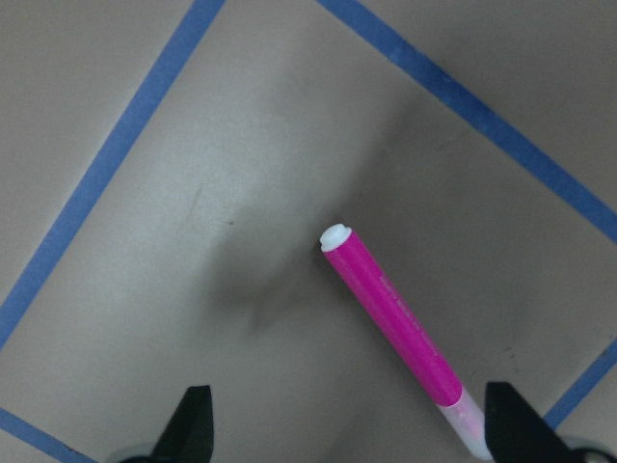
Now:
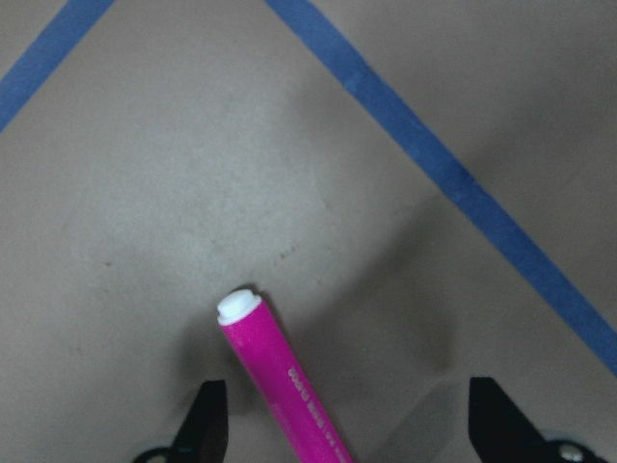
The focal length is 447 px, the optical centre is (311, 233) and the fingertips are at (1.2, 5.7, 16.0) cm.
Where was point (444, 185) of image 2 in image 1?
[473, 121]
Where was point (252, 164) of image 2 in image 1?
[330, 129]
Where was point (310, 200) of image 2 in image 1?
[376, 149]
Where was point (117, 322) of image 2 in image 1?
[242, 265]
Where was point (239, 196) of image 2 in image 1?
[323, 155]
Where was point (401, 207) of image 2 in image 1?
[443, 143]
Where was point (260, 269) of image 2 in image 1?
[346, 208]
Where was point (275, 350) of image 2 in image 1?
[367, 266]
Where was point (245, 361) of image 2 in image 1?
[345, 277]
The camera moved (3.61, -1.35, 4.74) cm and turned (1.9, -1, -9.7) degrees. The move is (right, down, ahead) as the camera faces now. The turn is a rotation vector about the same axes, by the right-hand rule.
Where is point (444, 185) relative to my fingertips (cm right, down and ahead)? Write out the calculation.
In image 1: (473, 121)
Lens distortion: small
With the camera's turn undone = (473, 121) rotated by (-1.9, 1, 9.7) degrees = (496, 165)
Parallax in x = 496 - 444 = 52 px
Pixels from centre = 496 - 311 = 185 px
Depth = (focal length * move right - pixels from centre * move ahead) / parallax = (447 * 3.61 - 185 * 4.74) / 52 = (1613.67 - 876.9) / 52 = 736.77 / 52 = 14.2 cm
Right of the camera = (x - centre x) * depth / focal length = (444 - 311) * 14.2 / 447 = 4.2 cm
Down from the camera = (y - centre y) * depth / focal length = (185 - 233) * 14.2 / 447 = -1.5 cm
Offset = (right, down, depth) - fingertips = (4.2, -1.5, 14.2) - (1.2, 5.7, 16.0) = (3.0, -7.2, -1.8) cm
Between the fingers? no
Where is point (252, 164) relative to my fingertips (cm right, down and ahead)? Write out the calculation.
In image 1: (330, 129)
Lens distortion: small
With the camera's turn undone = (330, 129) rotated by (-1.9, 1, 9.7) degrees = (354, 150)
Parallax in x = 354 - 252 = 102 px
Pixels from centre = 354 - 311 = 43 px
Depth = (focal length * move right - pixels from centre * move ahead) / parallax = (447 * 3.61 - 43 * 4.74) / 102 = (1613.67 - 203.82) / 102 = 1409.85 / 102 = 13.8 cm
Right of the camera = (x - centre x) * depth / focal length = (252 - 311) * 13.8 / 447 = -1.8 cm
Down from the camera = (y - centre y) * depth / focal length = (164 - 233) * 13.8 / 447 = -2.1 cm
Offset = (right, down, depth) - fingertips = (-1.8, -2.1, 13.8) - (1.2, 5.7, 16.0) = (-3.0, -7.8, -2.2) cm
Between the fingers? no
